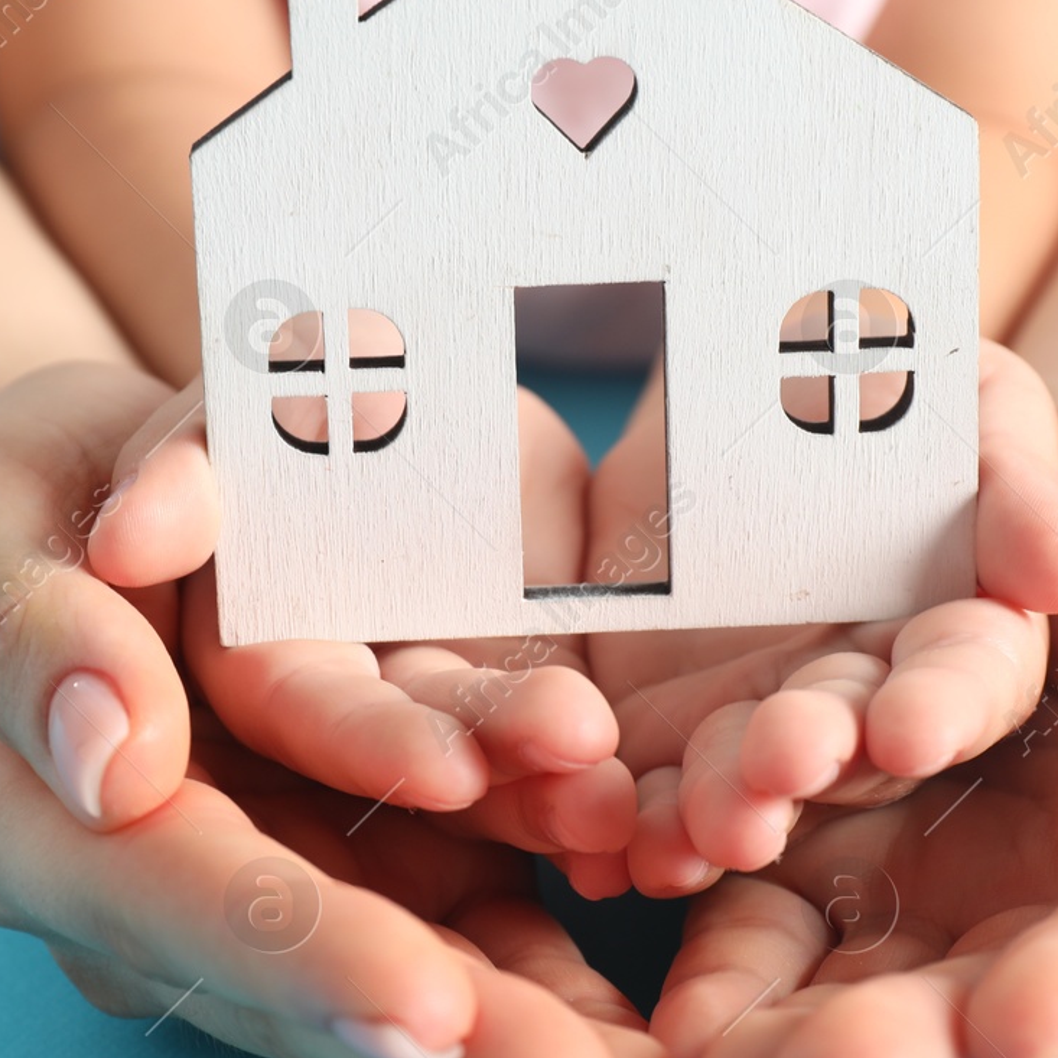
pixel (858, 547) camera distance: 364 millimetres.
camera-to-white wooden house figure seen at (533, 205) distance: 350 millimetres.
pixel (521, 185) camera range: 348 millimetres.
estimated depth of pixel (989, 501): 358 millimetres.
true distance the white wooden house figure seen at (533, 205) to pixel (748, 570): 57 millimetres.
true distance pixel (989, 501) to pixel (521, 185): 73 millimetres.
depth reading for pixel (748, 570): 365 millimetres.
